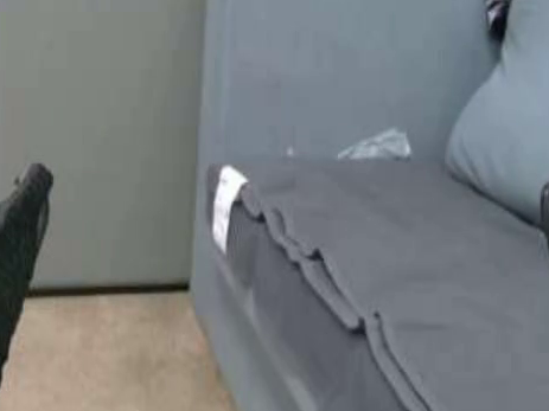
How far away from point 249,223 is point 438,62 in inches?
22.69

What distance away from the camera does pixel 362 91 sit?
107.4 cm

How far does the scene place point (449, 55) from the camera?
1.131m

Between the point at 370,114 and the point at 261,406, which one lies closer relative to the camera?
the point at 261,406

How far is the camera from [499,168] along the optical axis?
2.912 feet

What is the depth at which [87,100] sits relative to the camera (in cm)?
109.1

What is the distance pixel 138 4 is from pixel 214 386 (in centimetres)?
55.2

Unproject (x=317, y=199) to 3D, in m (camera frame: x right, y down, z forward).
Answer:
(0.055, -0.006, 0.762)

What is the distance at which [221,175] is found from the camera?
33.26 inches

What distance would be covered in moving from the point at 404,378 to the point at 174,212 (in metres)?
0.830

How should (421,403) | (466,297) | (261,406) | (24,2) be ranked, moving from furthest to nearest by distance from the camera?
(24,2) > (261,406) > (466,297) > (421,403)

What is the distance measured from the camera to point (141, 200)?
116.9 centimetres

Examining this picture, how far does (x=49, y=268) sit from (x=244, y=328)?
51.9 centimetres

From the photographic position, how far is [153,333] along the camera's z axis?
1.073 m

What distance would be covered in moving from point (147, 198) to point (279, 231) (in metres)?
0.585

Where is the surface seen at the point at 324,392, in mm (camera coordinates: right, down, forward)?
(44, 126, 518)

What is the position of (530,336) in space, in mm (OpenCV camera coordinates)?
(220, 85, 502)

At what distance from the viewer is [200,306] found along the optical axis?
1103 millimetres

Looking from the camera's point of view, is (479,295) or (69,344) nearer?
(479,295)

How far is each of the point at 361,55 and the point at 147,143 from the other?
0.436 metres

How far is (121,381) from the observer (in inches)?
36.82

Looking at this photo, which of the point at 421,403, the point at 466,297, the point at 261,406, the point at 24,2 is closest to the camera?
the point at 421,403

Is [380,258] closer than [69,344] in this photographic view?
Yes
